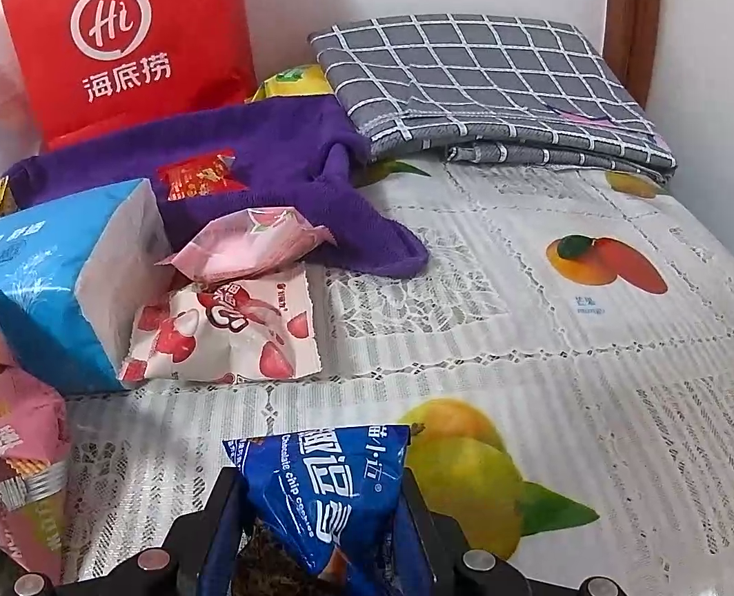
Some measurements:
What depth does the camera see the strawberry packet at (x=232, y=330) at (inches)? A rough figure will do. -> 6 inches.
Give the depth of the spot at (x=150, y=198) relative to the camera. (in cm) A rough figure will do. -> 18 centimeters.
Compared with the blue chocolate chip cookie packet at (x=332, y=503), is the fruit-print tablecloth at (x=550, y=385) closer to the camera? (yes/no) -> No.
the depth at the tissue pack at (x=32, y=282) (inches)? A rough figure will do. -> 5 inches.
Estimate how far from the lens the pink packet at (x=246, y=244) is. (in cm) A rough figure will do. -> 17 centimeters.
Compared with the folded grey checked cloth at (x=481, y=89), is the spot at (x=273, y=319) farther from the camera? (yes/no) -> No.
